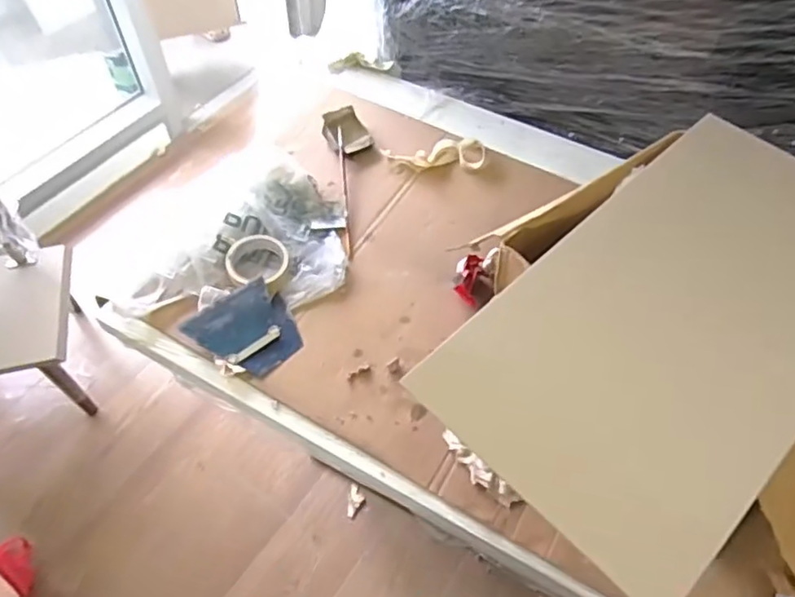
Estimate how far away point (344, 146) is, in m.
1.035
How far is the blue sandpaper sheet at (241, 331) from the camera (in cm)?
87.9
